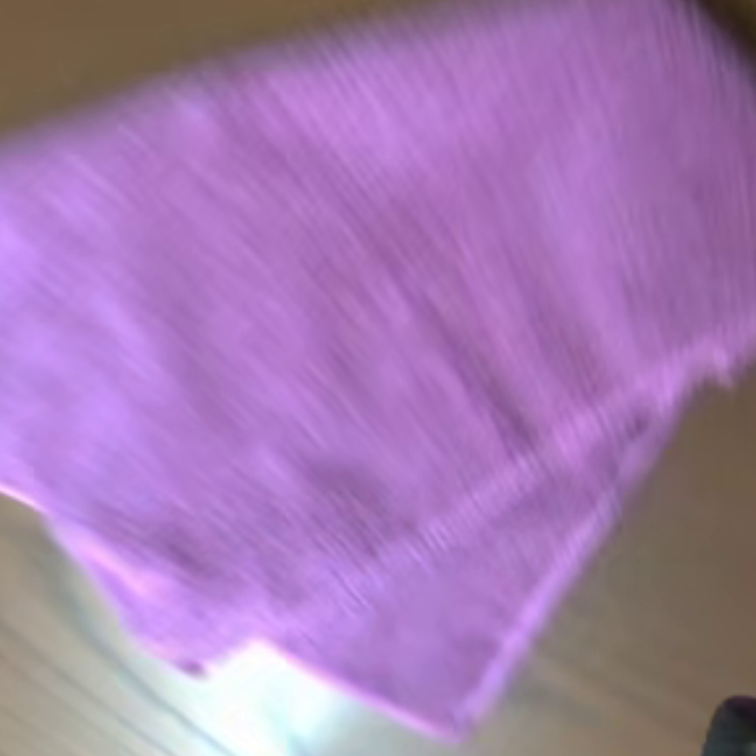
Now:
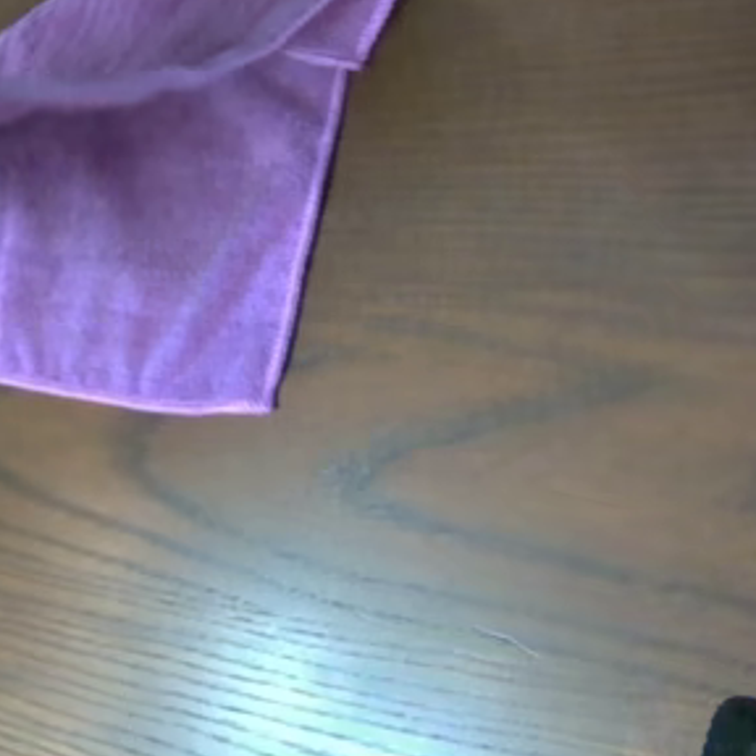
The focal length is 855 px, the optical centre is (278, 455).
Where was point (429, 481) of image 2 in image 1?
out of view
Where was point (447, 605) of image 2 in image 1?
out of view
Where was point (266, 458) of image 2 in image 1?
out of view
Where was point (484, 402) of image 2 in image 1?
out of view
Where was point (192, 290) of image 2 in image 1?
[394, 559]
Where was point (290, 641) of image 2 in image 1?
out of view
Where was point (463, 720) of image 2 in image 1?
out of view
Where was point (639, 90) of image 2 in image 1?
out of view
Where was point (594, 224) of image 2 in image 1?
out of view
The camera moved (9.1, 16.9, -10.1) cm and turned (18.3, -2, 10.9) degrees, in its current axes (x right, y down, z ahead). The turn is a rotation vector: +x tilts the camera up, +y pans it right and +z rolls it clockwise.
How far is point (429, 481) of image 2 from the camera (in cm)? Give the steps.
In image 1: out of view, so can't triangulate
Estimated depth ~ 29.8 cm
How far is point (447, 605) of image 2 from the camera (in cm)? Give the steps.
In image 1: out of view, so can't triangulate
Estimated depth ~ 29.4 cm
